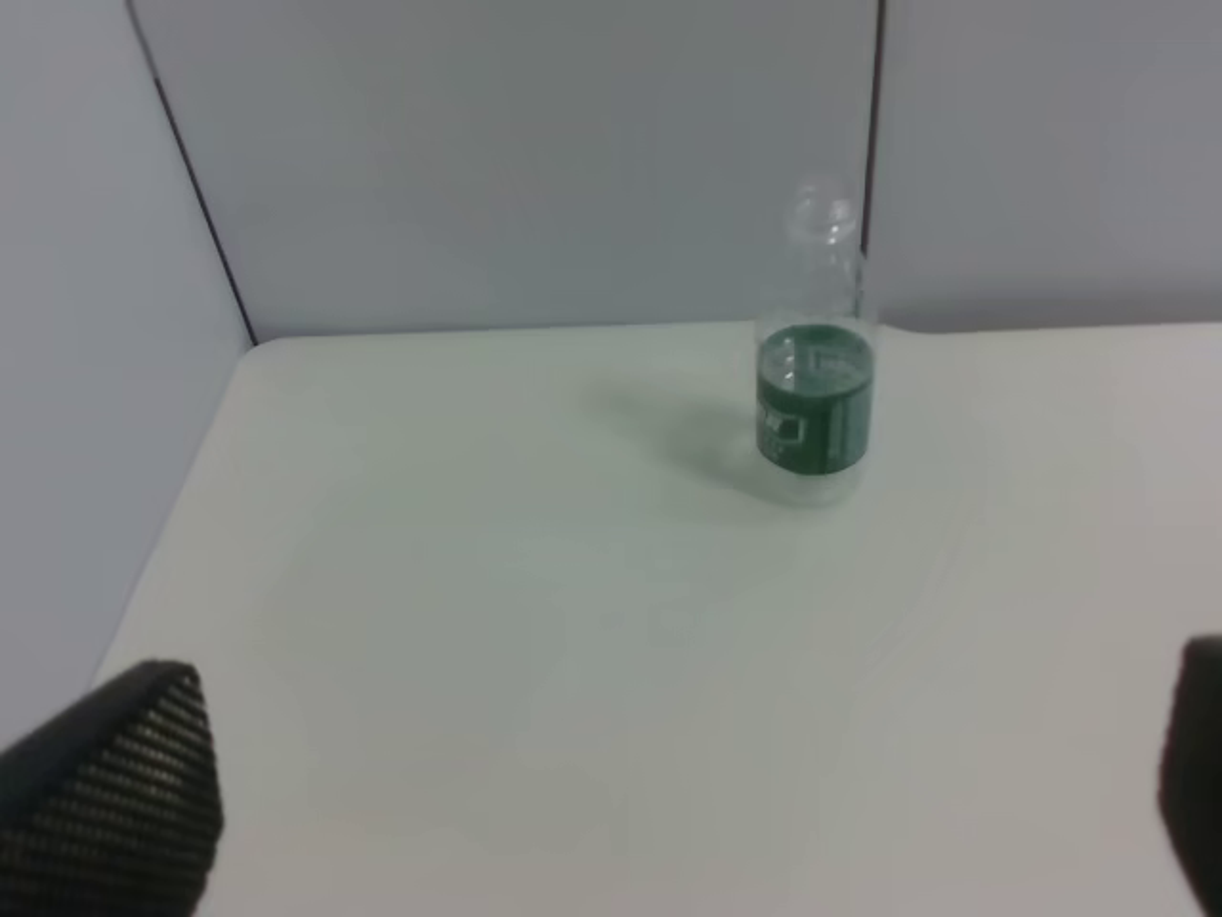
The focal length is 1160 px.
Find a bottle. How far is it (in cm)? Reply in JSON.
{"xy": [816, 329], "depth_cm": 54.6}
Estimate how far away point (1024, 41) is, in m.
0.607
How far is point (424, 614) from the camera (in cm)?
55.7
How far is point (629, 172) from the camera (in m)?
0.666
